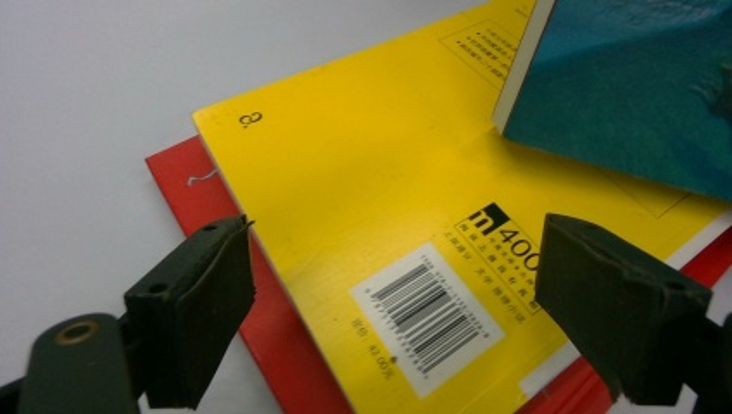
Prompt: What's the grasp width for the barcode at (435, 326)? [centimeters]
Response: approx. 2.9 centimeters

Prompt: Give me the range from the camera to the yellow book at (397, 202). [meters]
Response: approx. 0.127 meters

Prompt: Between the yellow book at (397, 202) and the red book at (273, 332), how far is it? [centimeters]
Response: approx. 5.9 centimeters

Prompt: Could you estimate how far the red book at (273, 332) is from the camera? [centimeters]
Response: approx. 12.0 centimeters

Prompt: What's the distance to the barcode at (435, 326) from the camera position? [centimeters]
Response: approx. 10.5 centimeters

